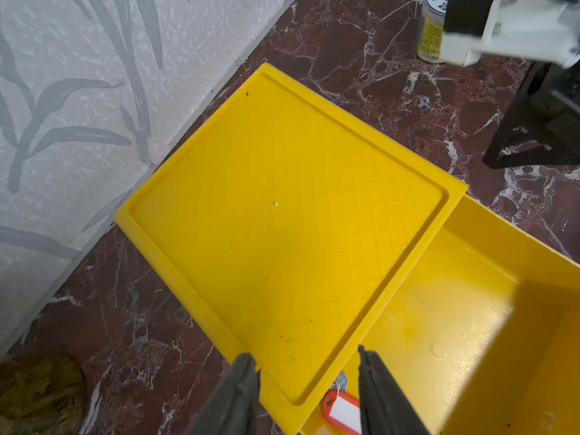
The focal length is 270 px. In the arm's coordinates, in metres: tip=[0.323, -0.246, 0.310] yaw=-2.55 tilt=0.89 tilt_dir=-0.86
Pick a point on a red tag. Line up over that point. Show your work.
Red tag: at (340, 410)
Spot straight below the gripper: (325, 354)
Error right in the image ≈ 0.005 m
Error up in the image ≈ -0.039 m
Image right, in the arm's axes = (cos(yaw), sin(yaw)) = (cos(-2.55), sin(-2.55)) = (-0.830, -0.558)
Image up, in the arm's axes = (-sin(yaw), cos(yaw)) = (0.558, -0.830)
Move = error right * image right + error up * image up = 0.005 * (-0.830, -0.558) + (-0.039) * (0.558, -0.830) = (-0.026, 0.030) m
Goal = tip + move = (0.323, -0.246) + (-0.026, 0.030) = (0.297, -0.216) m
Length of the move = sqrt((-0.026)^2 + 0.030^2) = 0.040 m
Lined up before moving (within 0.02 m)? 0.040 >= 0.02, so no
